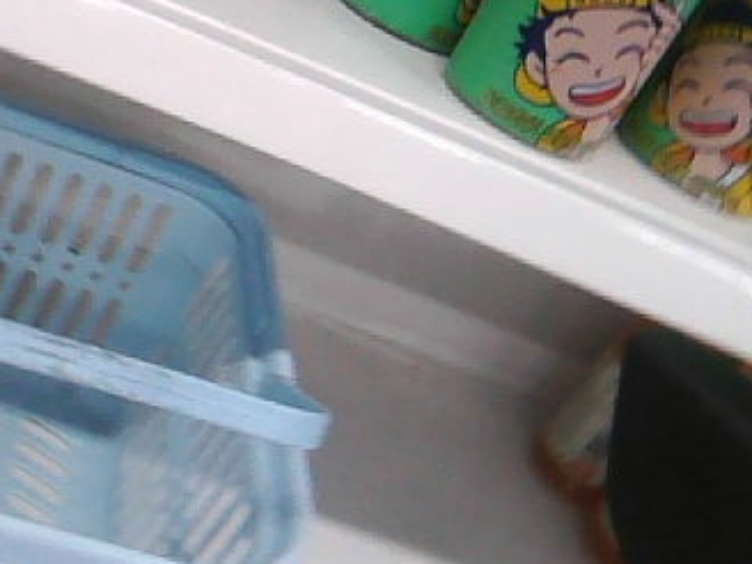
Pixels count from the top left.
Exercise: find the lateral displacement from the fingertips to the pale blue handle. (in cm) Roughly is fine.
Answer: right 1 centimetre
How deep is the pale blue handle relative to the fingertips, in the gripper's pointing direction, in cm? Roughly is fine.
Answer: approx. 22 centimetres
